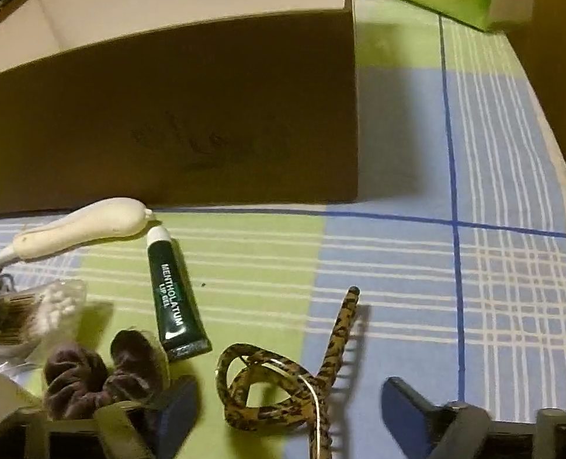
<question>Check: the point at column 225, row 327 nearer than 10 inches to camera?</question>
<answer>yes</answer>
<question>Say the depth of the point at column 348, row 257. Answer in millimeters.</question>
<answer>222 millimeters</answer>
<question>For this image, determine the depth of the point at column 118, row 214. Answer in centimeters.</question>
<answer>25.3 centimeters</answer>
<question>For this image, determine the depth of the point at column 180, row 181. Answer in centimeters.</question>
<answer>24.8 centimeters</answer>
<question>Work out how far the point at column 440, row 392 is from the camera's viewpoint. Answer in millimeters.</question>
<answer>170 millimeters</answer>
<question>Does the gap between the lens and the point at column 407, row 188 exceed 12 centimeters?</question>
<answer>yes</answer>
